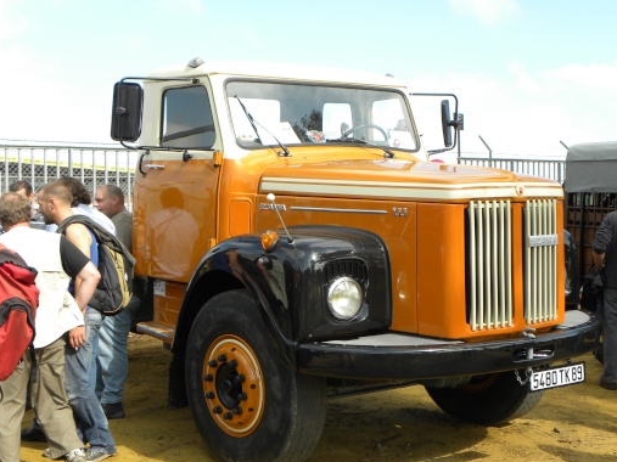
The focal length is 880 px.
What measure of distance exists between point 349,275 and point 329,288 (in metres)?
0.16

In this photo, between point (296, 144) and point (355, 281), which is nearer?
point (355, 281)

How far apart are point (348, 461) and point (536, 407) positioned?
2040 mm

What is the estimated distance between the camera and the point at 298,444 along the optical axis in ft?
15.6

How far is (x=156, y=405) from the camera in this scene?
685 centimetres

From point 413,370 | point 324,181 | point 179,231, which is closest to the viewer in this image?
point 413,370

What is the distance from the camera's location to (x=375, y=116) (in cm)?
662

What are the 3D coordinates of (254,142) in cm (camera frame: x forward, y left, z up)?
(597, 36, 60)

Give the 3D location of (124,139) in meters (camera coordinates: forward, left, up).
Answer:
(5.97, 1.24, 0.62)

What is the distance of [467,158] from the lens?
1582cm

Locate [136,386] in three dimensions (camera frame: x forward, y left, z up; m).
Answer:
(7.57, 1.47, -1.33)

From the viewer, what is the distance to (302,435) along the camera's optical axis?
475 centimetres

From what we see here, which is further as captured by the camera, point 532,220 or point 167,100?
point 167,100

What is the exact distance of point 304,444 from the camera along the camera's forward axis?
15.7 ft

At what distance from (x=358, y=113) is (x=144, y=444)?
9.17 ft

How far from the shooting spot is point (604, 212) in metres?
9.15

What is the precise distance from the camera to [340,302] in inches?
183

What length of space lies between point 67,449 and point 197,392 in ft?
2.72

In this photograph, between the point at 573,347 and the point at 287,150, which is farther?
the point at 287,150

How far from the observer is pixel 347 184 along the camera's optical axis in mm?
5169

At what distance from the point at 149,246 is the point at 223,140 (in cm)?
117

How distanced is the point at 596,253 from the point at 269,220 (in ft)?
11.1

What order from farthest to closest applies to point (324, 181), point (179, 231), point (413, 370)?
point (179, 231) > point (324, 181) > point (413, 370)
